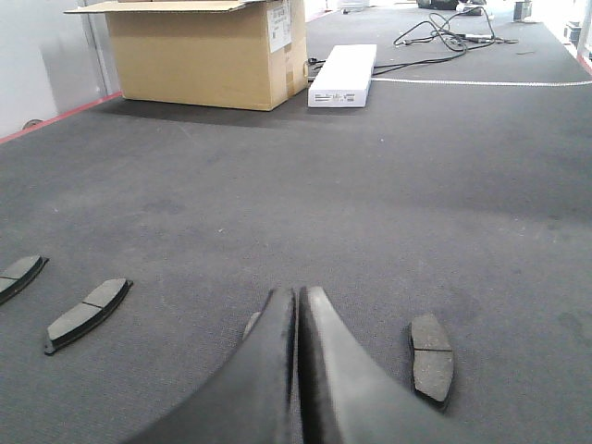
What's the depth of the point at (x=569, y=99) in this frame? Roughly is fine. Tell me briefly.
It's 1.08 m away.
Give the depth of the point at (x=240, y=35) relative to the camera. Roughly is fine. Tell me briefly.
About 1.05 m from the camera.
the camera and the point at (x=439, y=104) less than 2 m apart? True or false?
True
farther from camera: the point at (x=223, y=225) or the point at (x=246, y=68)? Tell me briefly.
I'd go with the point at (x=246, y=68).
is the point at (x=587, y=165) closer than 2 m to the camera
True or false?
True
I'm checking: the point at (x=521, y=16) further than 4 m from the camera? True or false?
False
